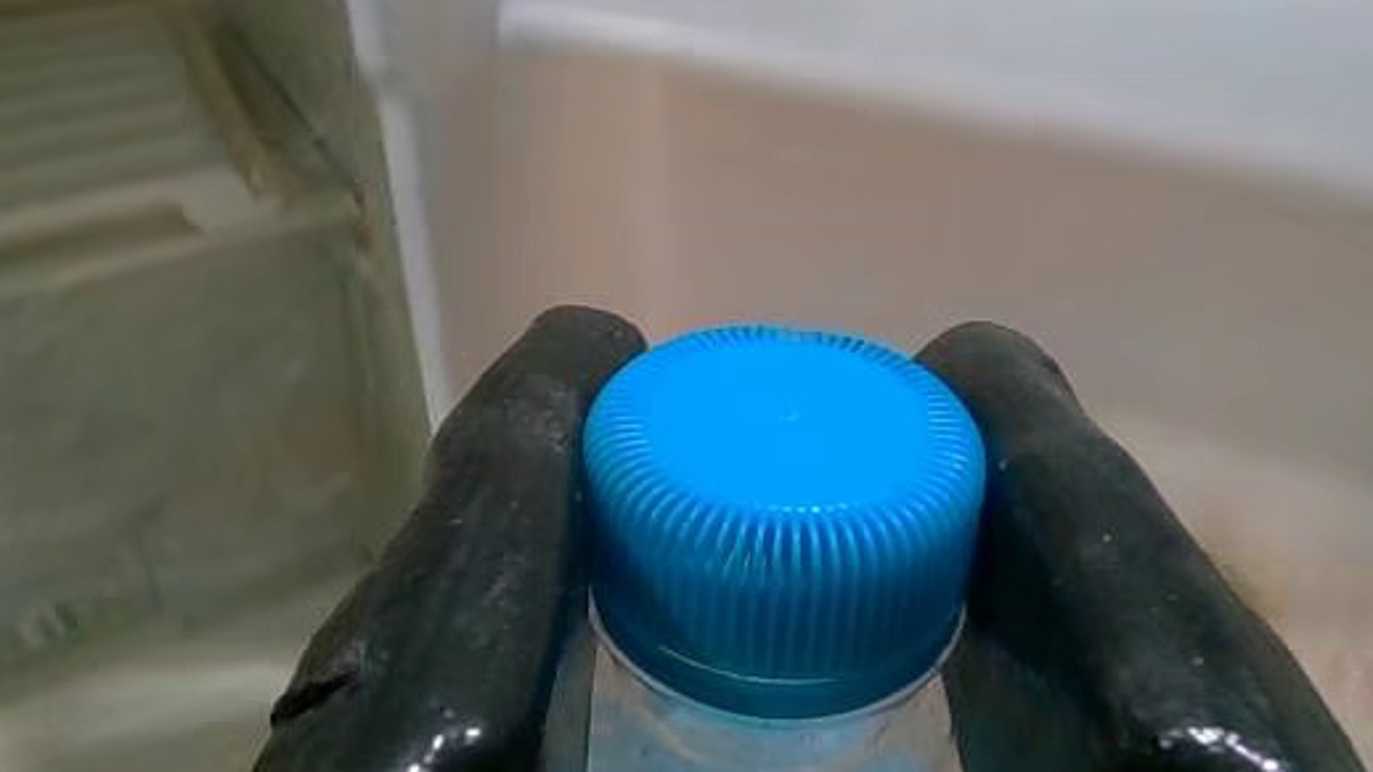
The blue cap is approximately 0.026 m in width.
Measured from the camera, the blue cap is 0.073 m away.
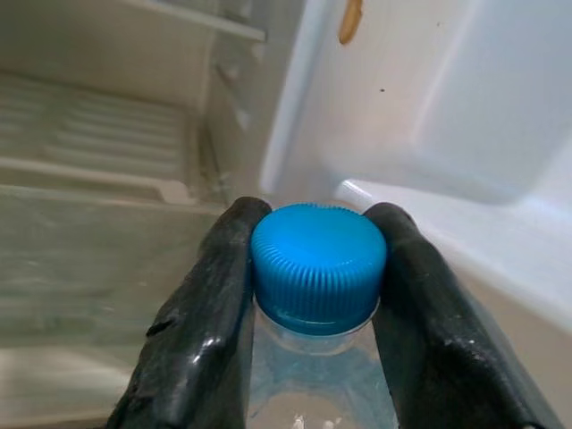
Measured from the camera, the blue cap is 0.073 m away.
